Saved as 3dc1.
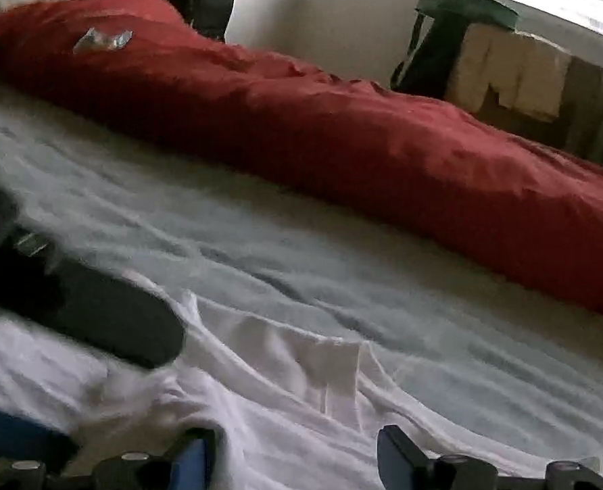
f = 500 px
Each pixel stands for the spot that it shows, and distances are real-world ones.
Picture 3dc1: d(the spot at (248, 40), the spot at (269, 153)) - 71.3 in
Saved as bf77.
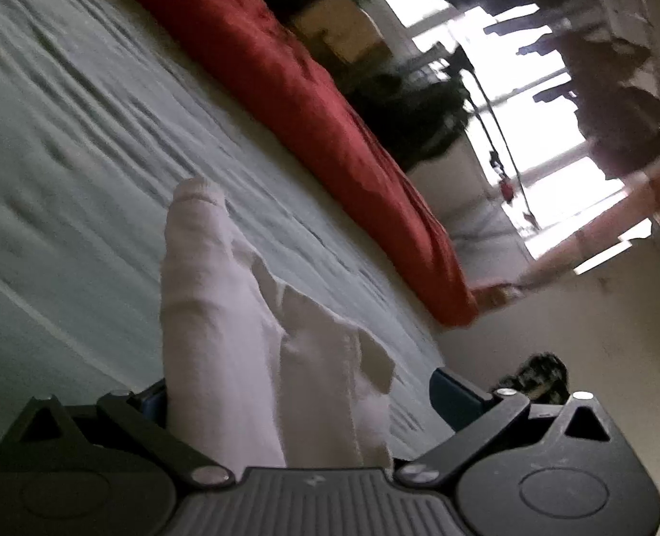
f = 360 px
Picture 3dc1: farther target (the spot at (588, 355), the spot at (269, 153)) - The spot at (269, 153)
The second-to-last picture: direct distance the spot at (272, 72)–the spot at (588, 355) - 29.0 in
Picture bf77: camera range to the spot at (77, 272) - 6.2 in
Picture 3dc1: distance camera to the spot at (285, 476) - 7.4 in
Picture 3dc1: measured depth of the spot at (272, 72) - 35.5 in
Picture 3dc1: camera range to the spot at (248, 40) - 85.0 in
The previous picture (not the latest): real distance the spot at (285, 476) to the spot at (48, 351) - 5.1 in
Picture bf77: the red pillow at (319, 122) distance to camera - 24.2 in
